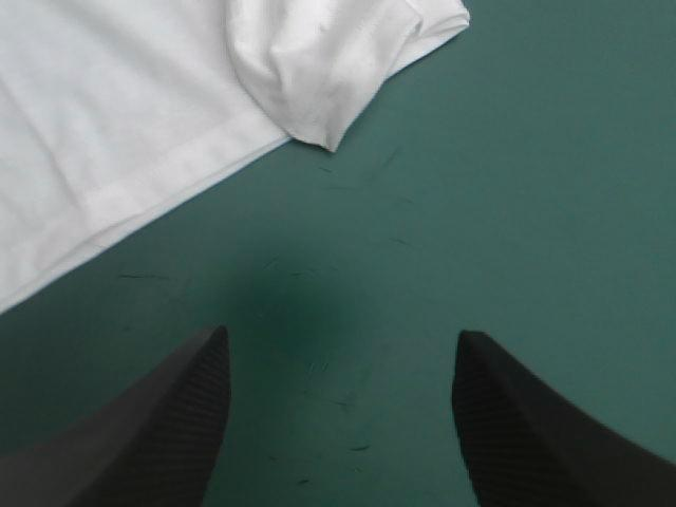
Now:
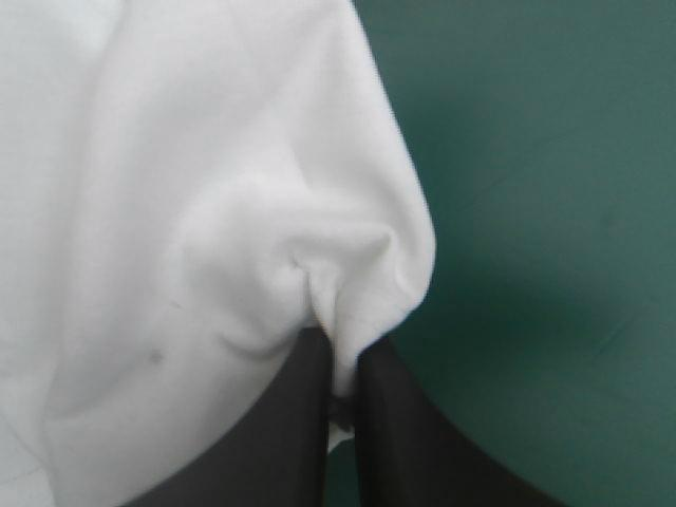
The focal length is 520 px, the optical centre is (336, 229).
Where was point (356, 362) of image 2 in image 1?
on the gripper
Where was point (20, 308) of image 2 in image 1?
[142, 46]
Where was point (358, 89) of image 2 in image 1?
out of view
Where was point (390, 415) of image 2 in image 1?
on the gripper
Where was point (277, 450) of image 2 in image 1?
on the gripper
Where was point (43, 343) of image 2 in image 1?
[153, 65]
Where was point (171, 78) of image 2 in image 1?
out of view
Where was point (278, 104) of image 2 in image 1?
out of view
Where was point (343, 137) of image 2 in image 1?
out of view
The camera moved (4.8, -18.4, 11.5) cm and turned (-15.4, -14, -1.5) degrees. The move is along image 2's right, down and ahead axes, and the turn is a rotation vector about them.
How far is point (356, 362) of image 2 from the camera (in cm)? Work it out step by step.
Same point in image 1: it moves with the camera, so can't triangulate
Depth ≈ 10.4 cm
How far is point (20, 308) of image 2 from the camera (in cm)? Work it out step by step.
Same point in image 1: (142, 46)
Lens distortion: small
Without the rotation = (142, 46) rotated by (15.4, 14, 1.5) degrees = (268, -118)
Parallax in y = -118 - 308 = -426 px
Pixels from centre = -118 - 229 = -347 px
Depth = (focal length × move down - pixels from centre × move ahead) / parallax = (520 × (-18.4) - (-347) × 11.5) / (-426) = (-9568 - (-3990.5)) / (-426) = -5577.5 / (-426) = 13.1 cm
